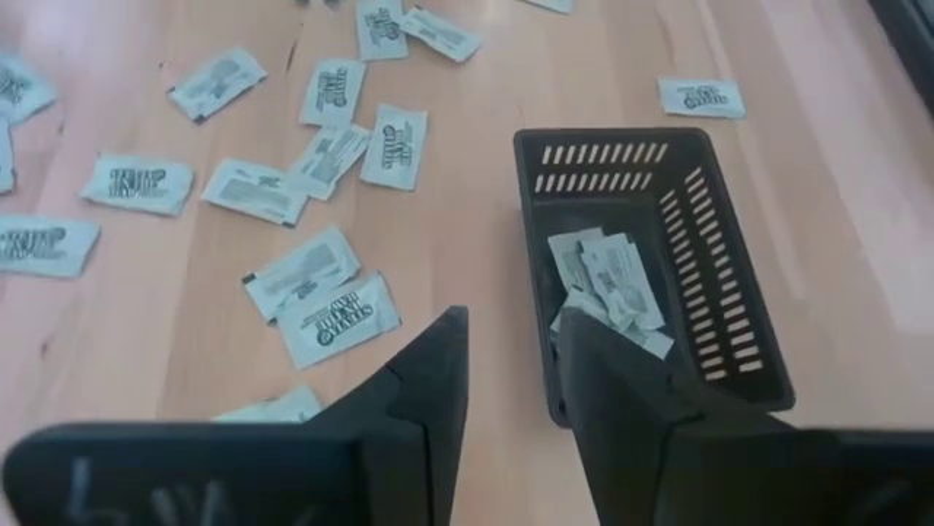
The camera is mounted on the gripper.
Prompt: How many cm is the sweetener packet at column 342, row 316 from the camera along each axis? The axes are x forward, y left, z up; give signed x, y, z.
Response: 26.7, 7.0, -2.9

